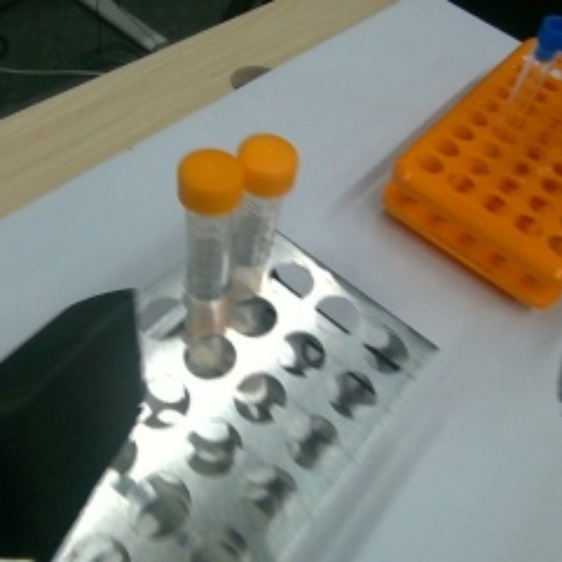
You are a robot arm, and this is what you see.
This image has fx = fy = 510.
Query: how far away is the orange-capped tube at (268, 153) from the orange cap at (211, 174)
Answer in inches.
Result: 0.9 inches
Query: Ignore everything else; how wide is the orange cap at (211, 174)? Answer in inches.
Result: 0.8 inches
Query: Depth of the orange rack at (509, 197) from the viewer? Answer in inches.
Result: 11.9 inches
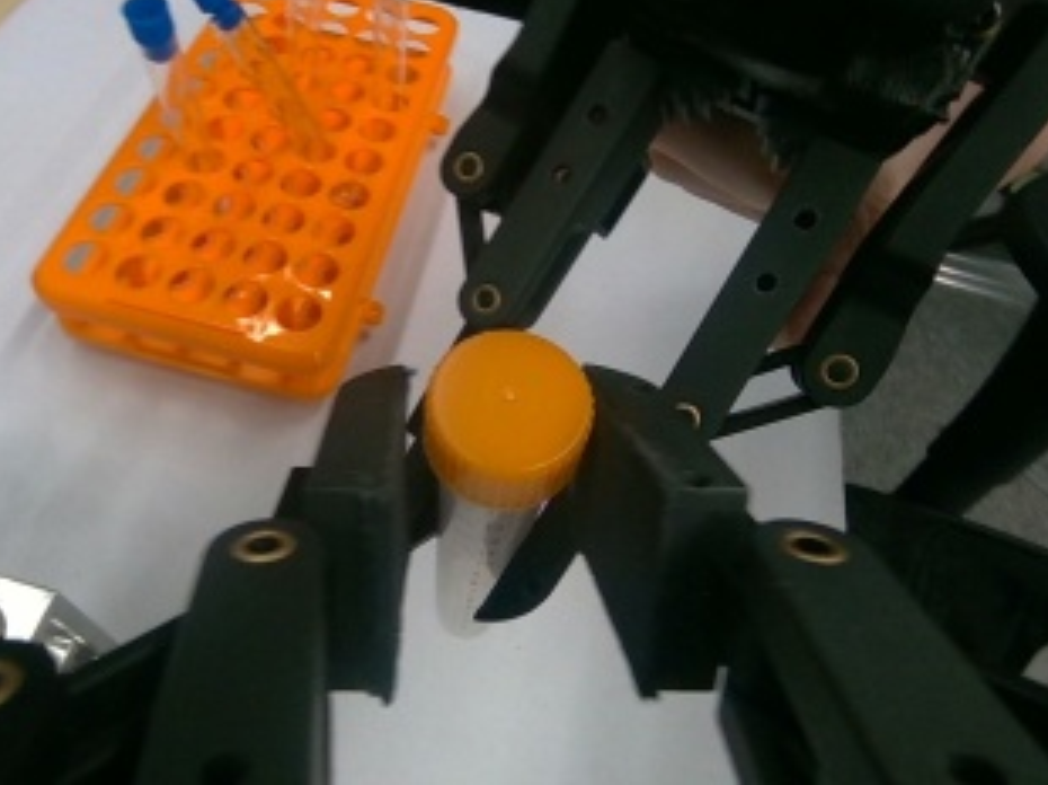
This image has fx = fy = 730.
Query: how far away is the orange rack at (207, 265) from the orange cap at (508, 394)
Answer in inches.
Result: 9.1 inches
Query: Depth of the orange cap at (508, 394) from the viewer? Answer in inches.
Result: 3.6 inches
